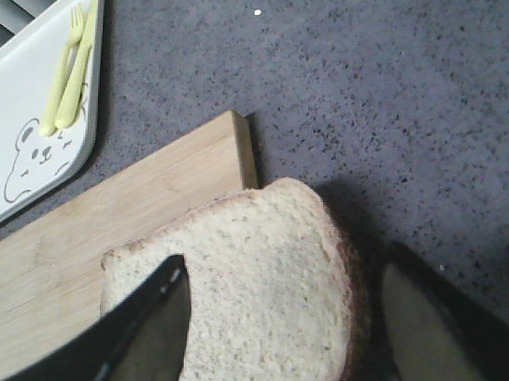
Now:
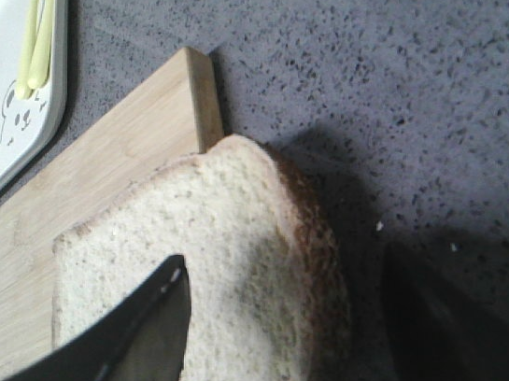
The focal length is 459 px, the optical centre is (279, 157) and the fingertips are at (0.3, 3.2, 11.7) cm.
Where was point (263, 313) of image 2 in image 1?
[310, 304]
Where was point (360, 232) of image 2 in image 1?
[372, 257]
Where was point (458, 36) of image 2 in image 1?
[446, 127]
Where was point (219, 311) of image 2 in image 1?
[273, 304]
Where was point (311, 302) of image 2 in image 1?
[349, 293]
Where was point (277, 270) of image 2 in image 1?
[322, 273]
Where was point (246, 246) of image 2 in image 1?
[295, 256]
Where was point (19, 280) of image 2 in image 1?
[40, 296]
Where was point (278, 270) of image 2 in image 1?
[322, 273]
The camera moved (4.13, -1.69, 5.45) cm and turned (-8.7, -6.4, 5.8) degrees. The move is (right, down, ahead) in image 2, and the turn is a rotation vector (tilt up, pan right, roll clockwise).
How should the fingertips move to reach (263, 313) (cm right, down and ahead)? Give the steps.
In image 1: (310, 304)
Lens distortion: small
Corrected for the turn = (310, 304) rotated by (8.7, 6.4, -5.8) degrees = (371, 226)
Disparity in x = 371 - 263 = 108 px
Pixels from centre = 371 - 279 = 92 px
Depth = (focal length * move right - pixels from centre * move ahead) / disparity = (459 * 4.13 - 92 * 5.45) / 108 = (1895.67 - 501.4) / 108 = 1394.27 / 108 = 12.9 cm
Right of the camera = (x - centre x) * depth / focal length = (263 - 279) * 12.9 / 459 = -0.4 cm
Down from the camera = (y - centre y) * depth / focal length = (313 - 157) * 12.9 / 459 = 4.4 cm
From the fingertips = (right, down, depth) - fingertips = (-0.4, 4.4, 12.9) - (0.3, 3.2, 11.7) = (-0.7, 1.2, 1.2) cm
Between the fingers? maybe
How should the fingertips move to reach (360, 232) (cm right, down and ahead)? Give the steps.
In image 1: (372, 257)
Lens distortion: small
Corrected for the turn = (372, 257) rotated by (8.7, 6.4, -5.8) degrees = (431, 175)
Disparity in x = 431 - 360 = 71 px
Pixels from centre = 431 - 279 = 152 px
Depth = (focal length * move right - pixels from centre * move ahead) / disparity = (459 * 4.13 - 152 * 5.45) / 71 = (1895.67 - 828.4) / 71 = 1067.27 / 71 = 15.0 cm
Right of the camera = (x - centre x) * depth / focal length = (360 - 279) * 15.0 / 459 = 2.6 cm
Down from the camera = (y - centre y) * depth / focal length = (232 - 157) * 15.0 / 459 = 2.5 cm
From the fingertips = (right, down, depth) - fingertips = (2.6, 2.5, 15.0) - (0.3, 3.2, 11.7) = (2.3, -0.7, 3.3) cm
Between the fingers? no
